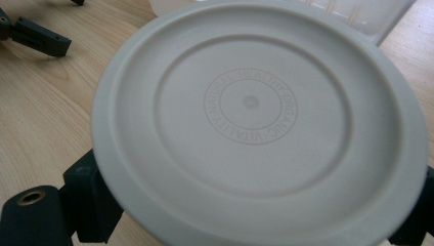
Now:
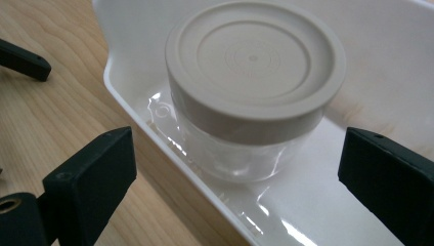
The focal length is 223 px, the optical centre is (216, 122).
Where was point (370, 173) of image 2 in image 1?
on the gripper
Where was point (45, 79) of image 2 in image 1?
[83, 3]
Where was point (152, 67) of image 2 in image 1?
out of view
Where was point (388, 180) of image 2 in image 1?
on the gripper
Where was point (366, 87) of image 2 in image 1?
out of view
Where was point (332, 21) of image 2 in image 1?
out of view
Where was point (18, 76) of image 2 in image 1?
[61, 4]
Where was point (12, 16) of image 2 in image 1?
out of view
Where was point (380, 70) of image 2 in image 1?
out of view
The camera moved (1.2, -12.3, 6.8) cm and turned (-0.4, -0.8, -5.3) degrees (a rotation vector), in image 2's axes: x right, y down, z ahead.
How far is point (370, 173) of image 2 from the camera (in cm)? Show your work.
In image 1: it moves with the camera, so can't triangulate
Depth ≈ 7.6 cm
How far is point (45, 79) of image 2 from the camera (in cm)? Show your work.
In image 1: (83, 3)
Lens distortion: small
With the camera's turn undone = (83, 3) rotated by (0.4, 0.8, 5.3) degrees = (98, -10)
Shift in y = -10 - 79 = -89 px
Pixels from centre = -10 - 122 = -132 px
Depth = (focal length * move down - pixels from centre * move ahead) / shift = (223 * (-12.3) - (-132) * 6.8) / (-89) = (-2742.9 - (-897.6)) / (-89) = -1845.3 / (-89) = 20.7 cm
